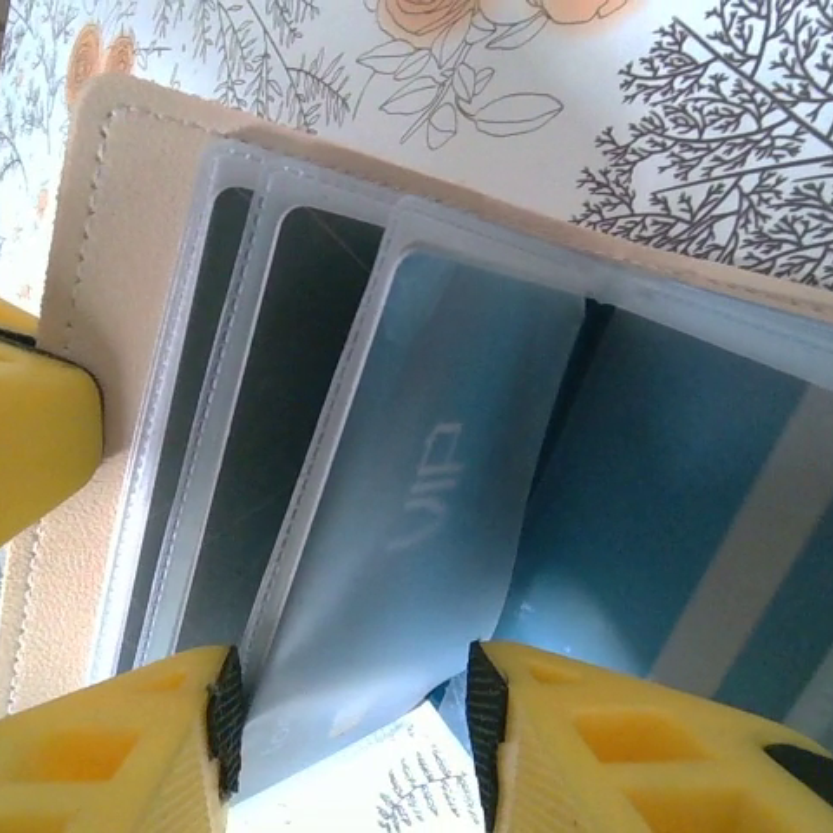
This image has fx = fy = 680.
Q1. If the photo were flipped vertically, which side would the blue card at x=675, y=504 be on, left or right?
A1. Right.

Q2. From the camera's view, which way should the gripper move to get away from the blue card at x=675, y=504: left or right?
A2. Left.

